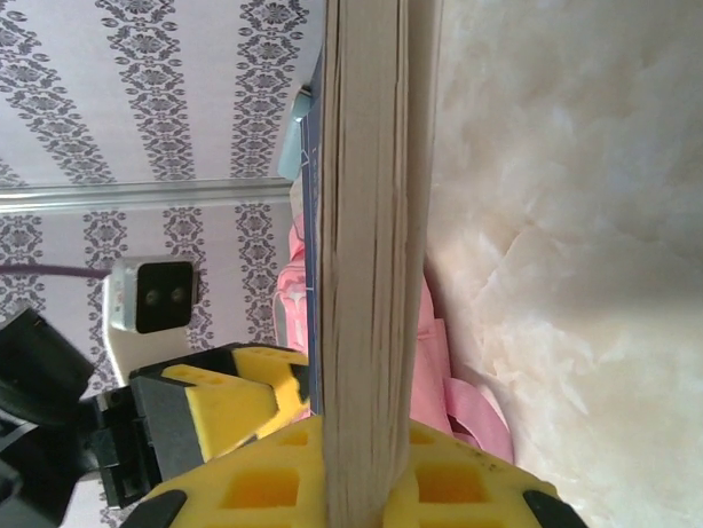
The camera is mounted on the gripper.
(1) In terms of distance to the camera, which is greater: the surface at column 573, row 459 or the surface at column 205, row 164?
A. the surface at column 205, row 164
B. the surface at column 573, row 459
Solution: A
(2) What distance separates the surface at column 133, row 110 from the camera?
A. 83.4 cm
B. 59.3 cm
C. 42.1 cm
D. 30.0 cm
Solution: B
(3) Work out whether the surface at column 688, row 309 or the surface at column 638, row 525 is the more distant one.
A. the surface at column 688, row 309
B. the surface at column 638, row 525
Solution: B
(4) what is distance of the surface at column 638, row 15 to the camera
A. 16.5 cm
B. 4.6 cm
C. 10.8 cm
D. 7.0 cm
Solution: A
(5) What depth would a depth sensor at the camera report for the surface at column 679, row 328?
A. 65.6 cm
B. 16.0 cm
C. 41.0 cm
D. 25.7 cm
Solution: B
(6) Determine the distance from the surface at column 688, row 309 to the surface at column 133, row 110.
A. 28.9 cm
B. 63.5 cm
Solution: B
